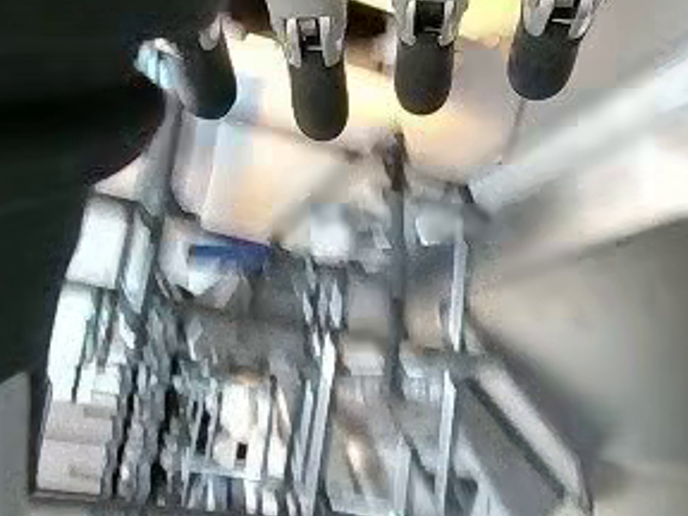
- Quick sanity check: pixel (37, 108) more than 1.1 inches out from the camera?
- Yes.
- Let me know the depth of pixel (58, 235). Measure in inches. Answer in a sentence.
- It's roughly 2.9 inches from the lens.
- How distant is pixel (58, 235) from pixel (27, 347) in inches? Answer in a sentence.
- It's about 0.6 inches.
- Find the real distance, not the image one, between pixel (37, 108) and pixel (91, 96). Measure in inches. Tell me briefly.
- Somewhere around 0.2 inches.
- From where this photo was taken, how far away is pixel (120, 94) in inches? Answer in a sentence.
- I'd say 2.7 inches.
- Give an estimate of the distance between pixel (77, 242) and pixel (41, 266). Measure in inches. Tell me briefly.
- Around 0.2 inches, point to point.
